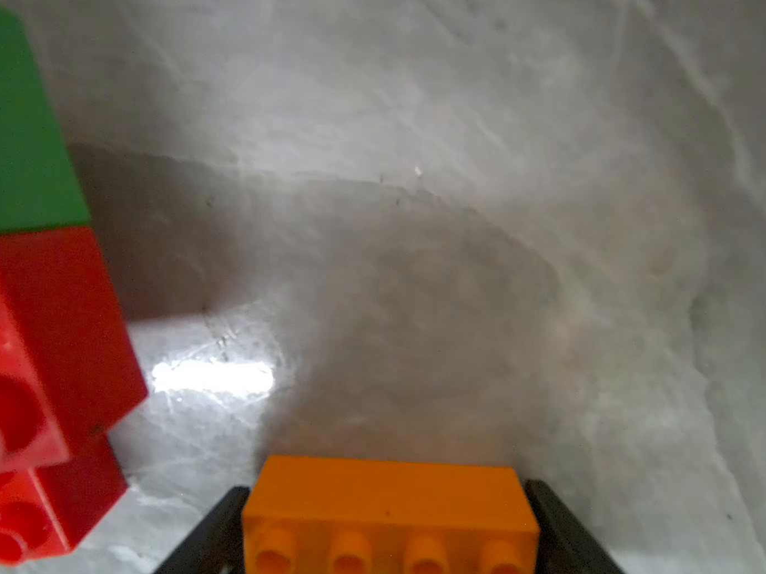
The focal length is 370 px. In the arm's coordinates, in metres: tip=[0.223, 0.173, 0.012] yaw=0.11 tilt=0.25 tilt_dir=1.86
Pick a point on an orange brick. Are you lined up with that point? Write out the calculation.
Orange brick: pixel (388, 517)
Spot straight below the gripper: (379, 508)
Error right in the image ≈ 0.002 m
Error up in the image ≈ 0.009 m (measured parallel to the ground, though from here the point appears below the landing spot)
Image right, in the arm's axes = (cos(yaw), sin(yaw)) = (cos(0.11), sin(0.11)) = (0.994, 0.110)
Image up, in the arm's axes = (-sin(yaw), cos(yaw)) = (-0.110, 0.994)
Move = error right × image right + error up × image up = 0.002 × (0.994, 0.110) + 0.009 × (-0.110, 0.994) = (0.001, 0.009) m
Goal = tip + move = (0.223, 0.173) + (0.001, 0.009) = (0.224, 0.182) m
Distance to move = √(0.001² + 0.009²) = 0.009 m
Lined up (within 0.02 m)? 0.009 < 0.02, so yes
